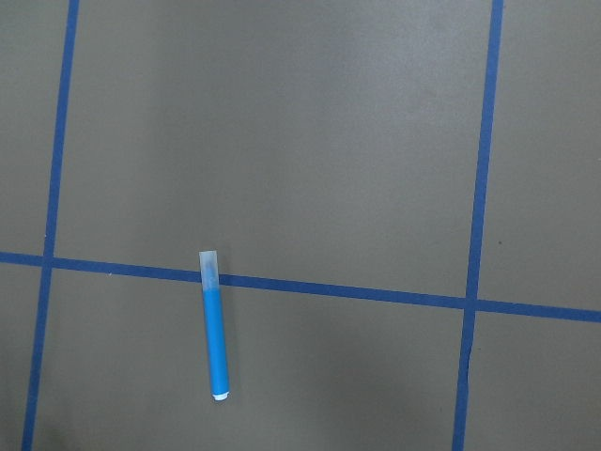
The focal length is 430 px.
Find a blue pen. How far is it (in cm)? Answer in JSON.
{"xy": [213, 314], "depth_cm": 38.6}
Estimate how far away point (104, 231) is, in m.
0.408
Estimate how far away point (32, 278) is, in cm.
41.1
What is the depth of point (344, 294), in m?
0.393
